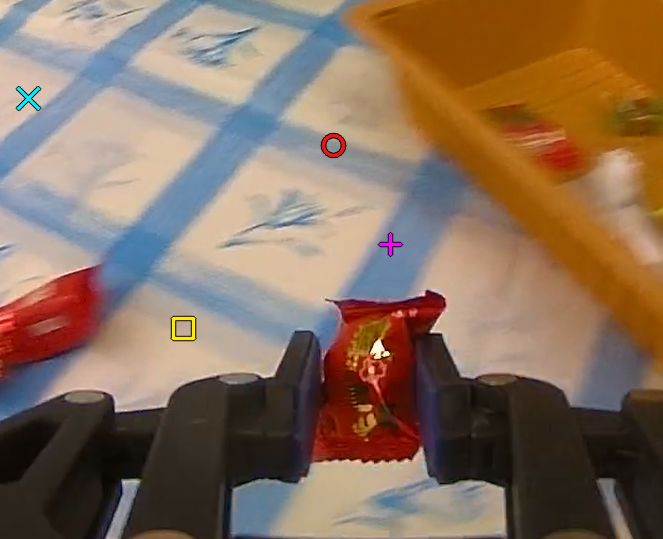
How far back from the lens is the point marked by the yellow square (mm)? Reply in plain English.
Seen from the camera, the point marked by the yellow square lies at a depth of 315 millimeters.
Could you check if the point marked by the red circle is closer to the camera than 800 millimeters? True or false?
true
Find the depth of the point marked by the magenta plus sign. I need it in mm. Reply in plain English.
Relative to the camera, the point marked by the magenta plus sign sits at a depth of 347 millimeters.
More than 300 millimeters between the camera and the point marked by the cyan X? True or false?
true
